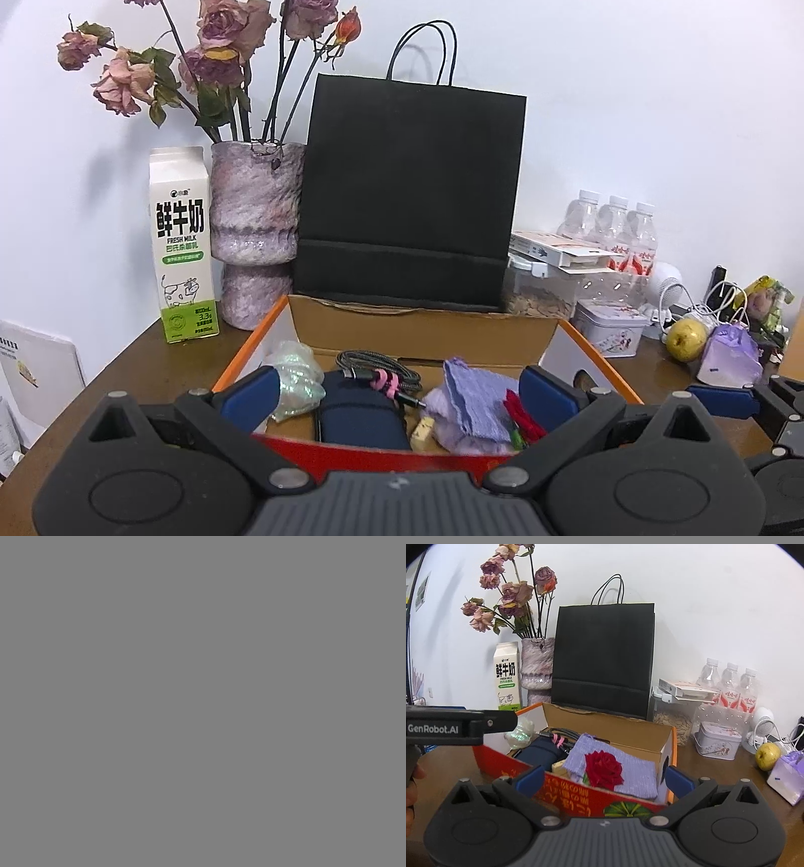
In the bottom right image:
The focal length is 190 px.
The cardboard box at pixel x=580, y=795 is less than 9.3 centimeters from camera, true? Nope
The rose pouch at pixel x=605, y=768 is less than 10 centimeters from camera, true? Nope
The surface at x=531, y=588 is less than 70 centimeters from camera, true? Yep
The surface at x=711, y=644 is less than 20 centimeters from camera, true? Nope
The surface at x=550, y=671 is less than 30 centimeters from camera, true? Nope
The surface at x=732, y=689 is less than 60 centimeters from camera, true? Yep
